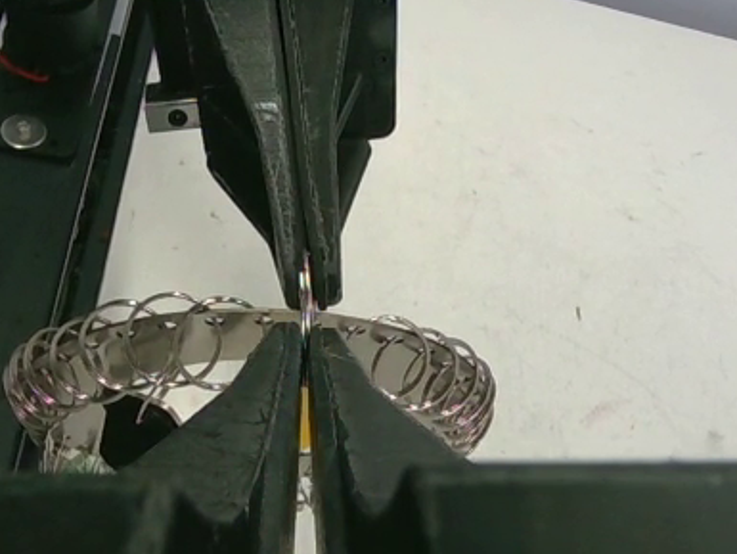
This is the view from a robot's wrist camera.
Query: Which object has the greater depth, the point at (35,455) or the point at (619,66)?
Result: The point at (619,66) sits farther back.
Query: What depth does the camera see the point at (699,114) at, in millimetres?
Result: Somewhere near 767 millimetres.
Query: Looking at this photo, what's the depth of the point at (680,355), in millimetres?
Result: Roughly 595 millimetres from the viewpoint.
Query: Give an estimate of the distance between the point at (464,165) and the point at (512,296). In millimetres, please.
Result: ~122 millimetres
